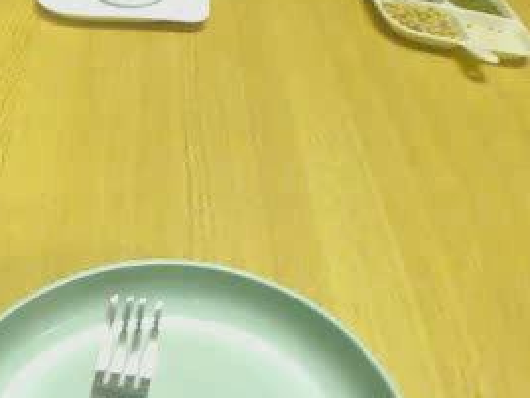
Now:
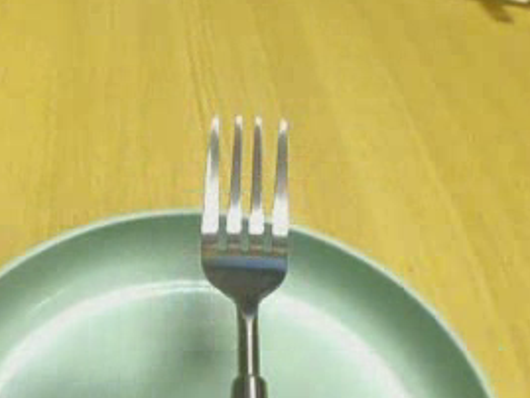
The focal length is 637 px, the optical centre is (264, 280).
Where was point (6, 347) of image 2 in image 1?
[18, 367]
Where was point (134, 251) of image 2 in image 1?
[127, 292]
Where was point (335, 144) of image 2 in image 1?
[303, 199]
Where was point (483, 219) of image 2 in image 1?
[428, 268]
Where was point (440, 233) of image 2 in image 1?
[387, 280]
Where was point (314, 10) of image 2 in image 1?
[299, 73]
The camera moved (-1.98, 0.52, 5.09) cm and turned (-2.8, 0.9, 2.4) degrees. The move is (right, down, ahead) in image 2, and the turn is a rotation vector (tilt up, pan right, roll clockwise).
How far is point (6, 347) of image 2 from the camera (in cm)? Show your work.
Match in image 1: (18, 367)
Lens distortion: too large to triangulate
Depth ≈ 19.6 cm
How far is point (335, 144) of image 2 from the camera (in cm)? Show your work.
Match in image 1: (303, 199)
Lens distortion: too large to triangulate
Depth ≈ 29.4 cm
